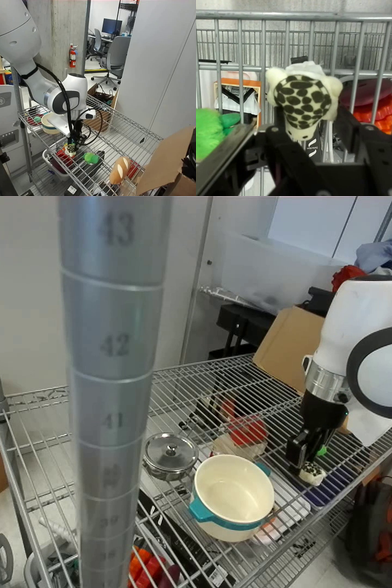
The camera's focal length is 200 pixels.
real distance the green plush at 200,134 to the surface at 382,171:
136 millimeters
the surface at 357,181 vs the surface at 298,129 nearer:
the surface at 357,181
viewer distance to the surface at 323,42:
830 millimeters
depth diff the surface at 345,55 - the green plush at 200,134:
663 millimeters
